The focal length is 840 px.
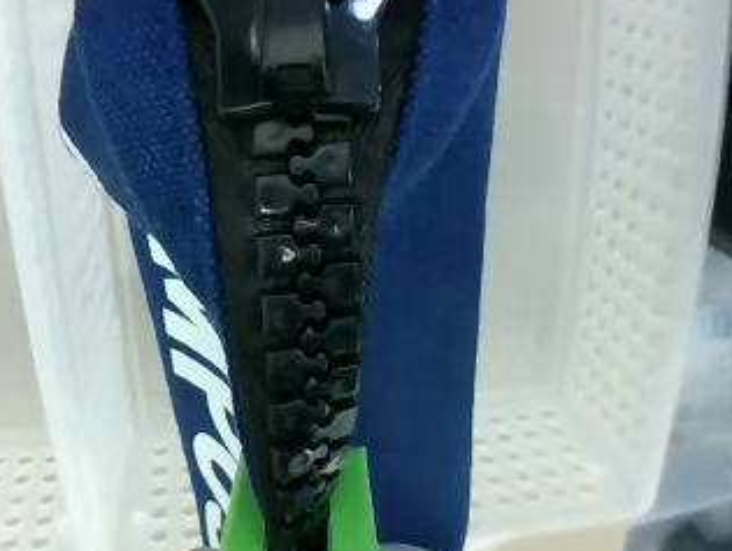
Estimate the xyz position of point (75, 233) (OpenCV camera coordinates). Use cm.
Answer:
(-9.0, -1.3, 25.1)

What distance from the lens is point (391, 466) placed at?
141mm

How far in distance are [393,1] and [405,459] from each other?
0.251 ft

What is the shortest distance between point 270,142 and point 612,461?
0.273 meters

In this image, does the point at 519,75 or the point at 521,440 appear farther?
the point at 521,440

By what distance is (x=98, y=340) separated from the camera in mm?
282

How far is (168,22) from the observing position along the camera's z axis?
0.102 meters

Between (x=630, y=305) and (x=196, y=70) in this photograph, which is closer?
(x=196, y=70)

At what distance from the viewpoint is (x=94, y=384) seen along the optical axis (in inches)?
10.86

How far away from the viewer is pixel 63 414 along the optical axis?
0.822 feet

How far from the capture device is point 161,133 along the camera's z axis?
10.5cm

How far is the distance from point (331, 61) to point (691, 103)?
0.200 metres

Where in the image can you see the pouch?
(414, 208)

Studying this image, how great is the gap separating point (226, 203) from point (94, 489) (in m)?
0.200

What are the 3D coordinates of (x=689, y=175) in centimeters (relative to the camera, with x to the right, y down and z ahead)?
(10.7, -3.2, 26.5)

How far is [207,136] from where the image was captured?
0.101 meters

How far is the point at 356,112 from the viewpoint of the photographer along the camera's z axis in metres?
0.098

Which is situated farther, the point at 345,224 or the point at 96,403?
the point at 96,403
